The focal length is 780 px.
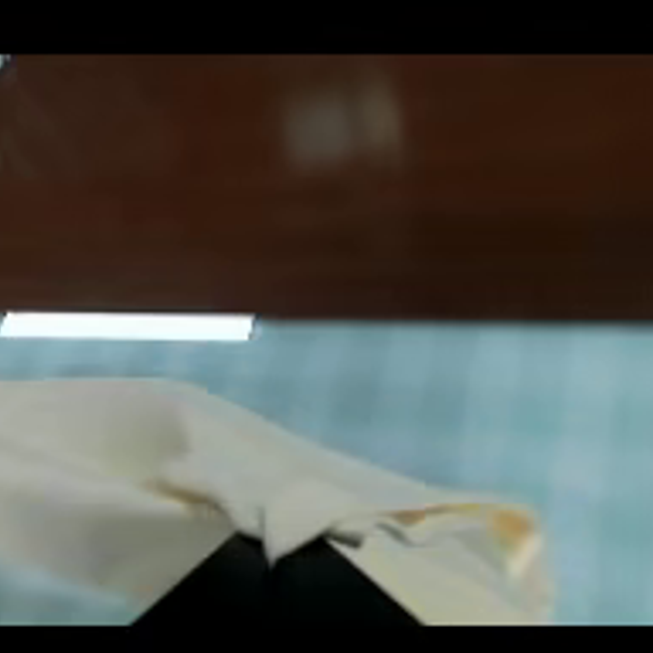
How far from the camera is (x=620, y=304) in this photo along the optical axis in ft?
2.280

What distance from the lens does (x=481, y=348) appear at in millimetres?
705

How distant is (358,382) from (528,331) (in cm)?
15.5

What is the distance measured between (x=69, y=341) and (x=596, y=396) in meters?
0.534

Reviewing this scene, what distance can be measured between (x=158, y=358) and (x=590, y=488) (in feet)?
1.400

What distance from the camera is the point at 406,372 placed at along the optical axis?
2.339ft

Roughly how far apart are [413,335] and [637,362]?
0.189 meters

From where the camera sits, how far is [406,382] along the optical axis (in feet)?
2.322

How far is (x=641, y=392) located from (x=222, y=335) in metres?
0.388

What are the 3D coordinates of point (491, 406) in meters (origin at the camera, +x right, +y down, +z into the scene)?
(0.141, 0.069, 0.676)

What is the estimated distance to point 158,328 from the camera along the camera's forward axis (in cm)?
81.5

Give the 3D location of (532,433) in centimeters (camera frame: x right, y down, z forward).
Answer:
(17.0, 8.9, 65.6)

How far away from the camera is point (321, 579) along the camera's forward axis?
147 millimetres

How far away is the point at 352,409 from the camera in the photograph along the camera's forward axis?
0.709 meters

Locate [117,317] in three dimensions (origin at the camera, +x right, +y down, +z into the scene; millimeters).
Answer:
(-228, -10, 838)

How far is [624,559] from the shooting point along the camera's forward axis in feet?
1.941

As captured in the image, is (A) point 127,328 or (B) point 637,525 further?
(A) point 127,328

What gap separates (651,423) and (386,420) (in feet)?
0.693

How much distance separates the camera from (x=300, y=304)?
77.8 centimetres
